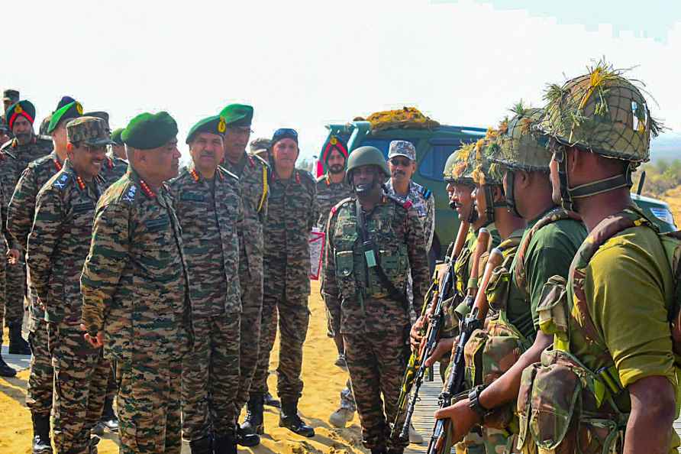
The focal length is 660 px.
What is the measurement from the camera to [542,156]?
2.80m

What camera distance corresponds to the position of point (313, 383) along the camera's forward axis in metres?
7.63

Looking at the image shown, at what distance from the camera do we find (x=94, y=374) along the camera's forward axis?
4.76 m

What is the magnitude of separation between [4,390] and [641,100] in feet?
21.6

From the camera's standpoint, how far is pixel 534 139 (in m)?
2.84

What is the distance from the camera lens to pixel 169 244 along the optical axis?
157 inches

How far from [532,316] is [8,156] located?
746 cm

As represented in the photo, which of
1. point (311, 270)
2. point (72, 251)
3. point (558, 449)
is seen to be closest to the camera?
point (558, 449)

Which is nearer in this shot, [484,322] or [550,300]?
[550,300]

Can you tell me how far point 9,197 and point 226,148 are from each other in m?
3.67

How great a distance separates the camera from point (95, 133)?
4.70 metres

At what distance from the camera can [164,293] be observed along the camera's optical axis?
3.94m

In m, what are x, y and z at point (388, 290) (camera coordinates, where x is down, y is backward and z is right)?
(0.47, -4.90, 0.36)

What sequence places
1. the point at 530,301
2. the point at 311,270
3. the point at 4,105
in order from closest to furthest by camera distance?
1. the point at 530,301
2. the point at 311,270
3. the point at 4,105

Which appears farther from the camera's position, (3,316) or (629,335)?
(3,316)

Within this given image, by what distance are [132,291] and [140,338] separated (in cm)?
28

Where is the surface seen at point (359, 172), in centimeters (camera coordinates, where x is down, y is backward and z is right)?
(-42, -504, 14)

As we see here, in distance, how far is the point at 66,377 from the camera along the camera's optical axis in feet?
14.5

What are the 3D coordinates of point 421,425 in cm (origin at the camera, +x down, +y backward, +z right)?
(181, -602, 74)

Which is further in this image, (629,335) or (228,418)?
(228,418)

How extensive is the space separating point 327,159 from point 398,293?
11.8 feet

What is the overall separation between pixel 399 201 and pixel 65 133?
2791 millimetres

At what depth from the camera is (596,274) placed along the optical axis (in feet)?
6.00
